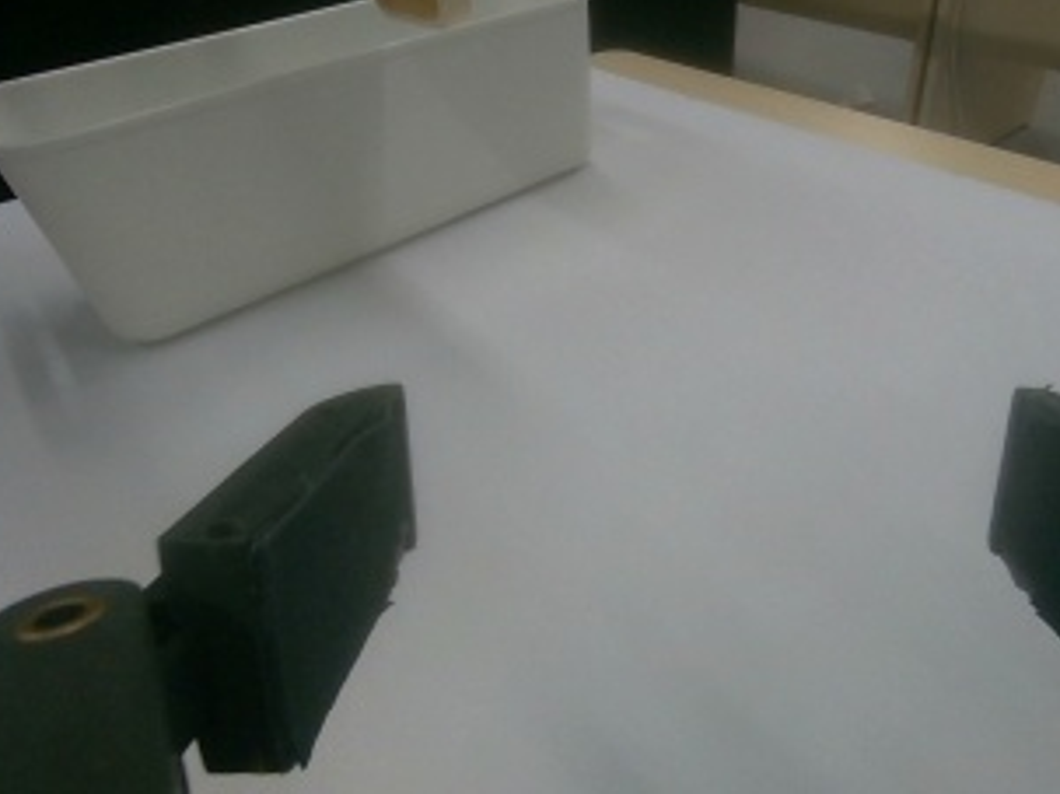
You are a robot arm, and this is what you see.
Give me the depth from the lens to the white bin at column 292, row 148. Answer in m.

0.325 m

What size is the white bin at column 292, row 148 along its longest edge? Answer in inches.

10.2 in

